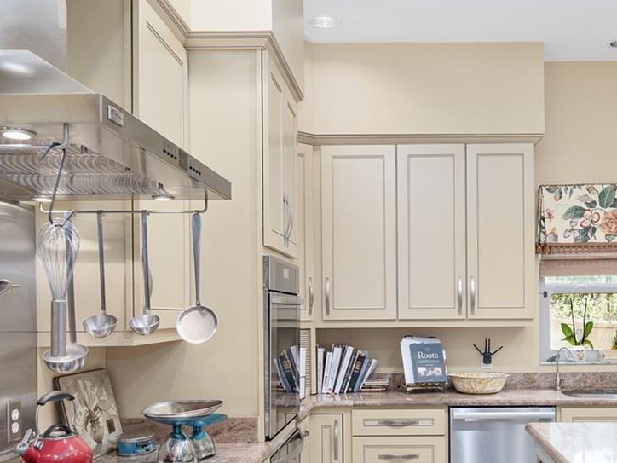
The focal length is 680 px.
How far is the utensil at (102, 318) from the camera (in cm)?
208.4
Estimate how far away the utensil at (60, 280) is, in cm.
122.4
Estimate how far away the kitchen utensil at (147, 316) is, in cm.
208.2
